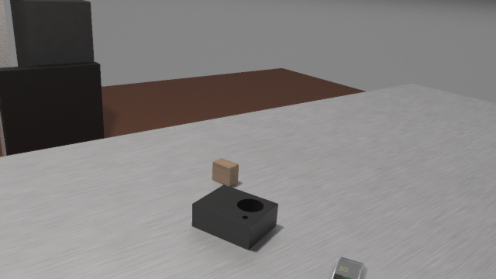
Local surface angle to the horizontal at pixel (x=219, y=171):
90°
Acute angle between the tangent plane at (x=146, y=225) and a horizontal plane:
0°
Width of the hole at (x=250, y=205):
1.7 in
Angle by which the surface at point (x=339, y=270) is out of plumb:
77°
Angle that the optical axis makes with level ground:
20°
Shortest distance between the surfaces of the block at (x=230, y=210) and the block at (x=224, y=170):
2.9 in
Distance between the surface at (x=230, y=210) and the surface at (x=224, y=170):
6.7 in
